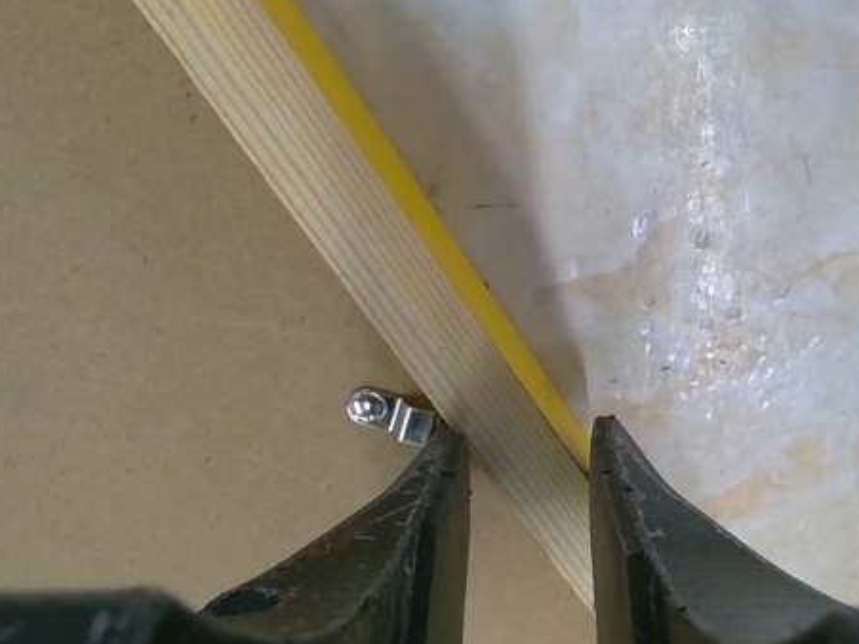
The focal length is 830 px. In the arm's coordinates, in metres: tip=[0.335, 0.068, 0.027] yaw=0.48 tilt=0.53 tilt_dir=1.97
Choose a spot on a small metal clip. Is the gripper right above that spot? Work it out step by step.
Small metal clip: at (376, 406)
Where the gripper would land: (531, 435)
Offset right in the image ~ -0.029 m
Offset up in the image ~ 0.003 m
Image right, in the arm's axes = (cos(yaw), sin(yaw)) = (cos(0.48), sin(0.48)) = (0.887, 0.462)
Image up, in the arm's axes = (-sin(yaw), cos(yaw)) = (-0.462, 0.887)
Move = offset right * image right + offset up * image up = -0.029 * (0.887, 0.462) + 0.003 * (-0.462, 0.887) = (-0.027, -0.011) m
Goal = tip + move = (0.335, 0.068) + (-0.027, -0.011) = (0.308, 0.057) m
Length of the move = sqrt((-0.027)**2 + (-0.011)**2) = 0.029 m
Lined up (within 0.02 m)? 0.029 >= 0.02, so no
